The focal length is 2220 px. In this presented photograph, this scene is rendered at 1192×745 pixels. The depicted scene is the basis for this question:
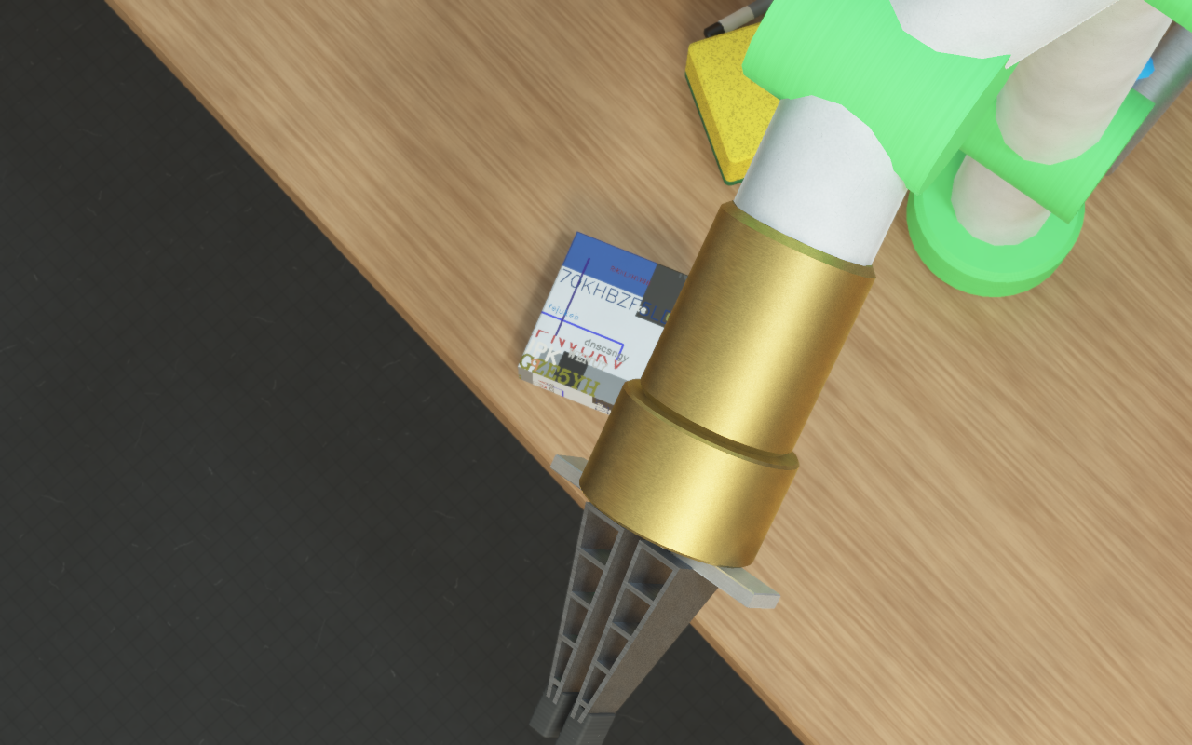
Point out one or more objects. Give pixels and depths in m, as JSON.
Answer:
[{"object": "box", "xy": [599, 322], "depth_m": 1.167}]

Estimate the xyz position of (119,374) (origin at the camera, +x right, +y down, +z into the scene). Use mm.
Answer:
(-464, 2, 2157)

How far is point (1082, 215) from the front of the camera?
118.1 cm

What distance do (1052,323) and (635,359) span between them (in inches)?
9.07

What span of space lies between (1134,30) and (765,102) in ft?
1.331

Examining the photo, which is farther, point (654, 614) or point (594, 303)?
point (594, 303)

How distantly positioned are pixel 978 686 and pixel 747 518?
1.346 feet

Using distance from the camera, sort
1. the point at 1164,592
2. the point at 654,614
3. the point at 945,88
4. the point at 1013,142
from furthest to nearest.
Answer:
the point at 1164,592, the point at 1013,142, the point at 654,614, the point at 945,88

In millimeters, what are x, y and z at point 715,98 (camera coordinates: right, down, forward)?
(64, -147, 1187)

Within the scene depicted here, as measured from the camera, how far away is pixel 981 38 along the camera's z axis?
0.729 metres

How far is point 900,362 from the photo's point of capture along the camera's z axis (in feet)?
3.911

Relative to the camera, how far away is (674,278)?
1174 mm

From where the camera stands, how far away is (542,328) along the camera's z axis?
116.6 cm

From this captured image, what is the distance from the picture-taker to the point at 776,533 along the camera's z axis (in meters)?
1.167

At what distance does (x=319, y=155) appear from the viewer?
1.217m

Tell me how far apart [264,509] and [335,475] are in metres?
0.076

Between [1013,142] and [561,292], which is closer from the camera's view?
[1013,142]

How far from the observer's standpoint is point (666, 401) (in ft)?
2.552
